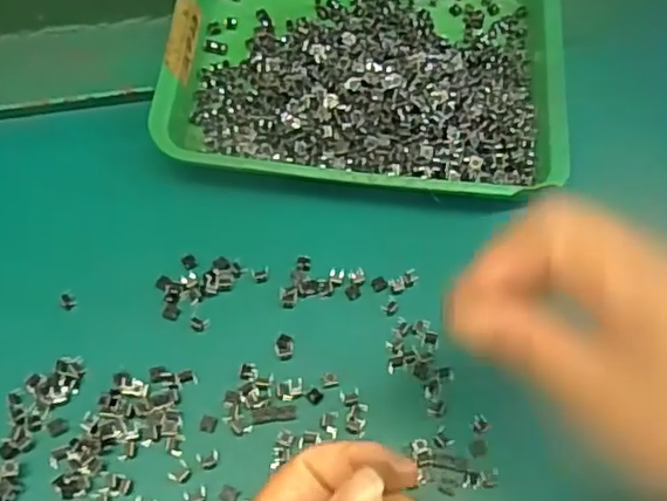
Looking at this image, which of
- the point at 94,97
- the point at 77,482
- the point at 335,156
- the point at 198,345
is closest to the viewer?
the point at 77,482

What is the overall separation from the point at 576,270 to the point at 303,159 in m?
0.18

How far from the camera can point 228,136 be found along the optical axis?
36.8 centimetres

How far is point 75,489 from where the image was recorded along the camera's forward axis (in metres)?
0.28

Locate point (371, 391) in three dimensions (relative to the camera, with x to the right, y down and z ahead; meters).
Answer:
(0.018, 0.064, 0.310)

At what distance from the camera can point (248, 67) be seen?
38.5 centimetres

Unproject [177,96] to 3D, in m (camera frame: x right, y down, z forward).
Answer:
(-0.081, -0.080, 0.363)

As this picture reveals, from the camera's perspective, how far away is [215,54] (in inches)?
15.40

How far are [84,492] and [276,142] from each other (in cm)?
18.8

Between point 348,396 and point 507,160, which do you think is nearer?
point 348,396

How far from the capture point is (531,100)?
15.03 inches

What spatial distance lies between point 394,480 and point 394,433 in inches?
2.45

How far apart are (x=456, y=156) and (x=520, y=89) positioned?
6.6 cm

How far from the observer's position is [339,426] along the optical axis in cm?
30.1

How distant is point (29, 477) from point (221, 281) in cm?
11.6

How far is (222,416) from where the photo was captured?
0.30m

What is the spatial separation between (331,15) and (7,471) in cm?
28.9

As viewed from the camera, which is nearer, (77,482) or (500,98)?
(77,482)

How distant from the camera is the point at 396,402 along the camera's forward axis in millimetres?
307

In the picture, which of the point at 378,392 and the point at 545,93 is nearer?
the point at 378,392

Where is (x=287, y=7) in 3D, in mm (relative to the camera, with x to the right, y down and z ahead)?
(-27, -142, 408)

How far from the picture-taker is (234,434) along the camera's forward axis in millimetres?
298

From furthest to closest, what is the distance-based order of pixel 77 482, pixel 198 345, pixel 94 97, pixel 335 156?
pixel 94 97, pixel 335 156, pixel 198 345, pixel 77 482
